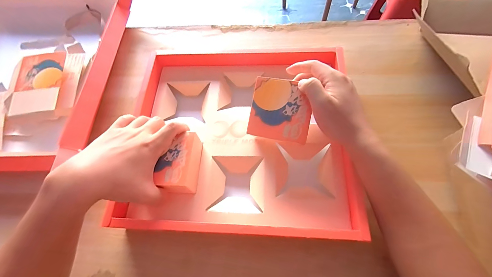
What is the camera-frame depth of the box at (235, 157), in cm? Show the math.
Edges: (101, 221), (368, 221)
Real size across the line of sight: about 45.7 cm
Apparent size = 368 - 101 = 267 px
Focal length: about 230 px
Depth = focal length * real size / apparent size = 230 * 45.7 / 267 = 39.4 cm
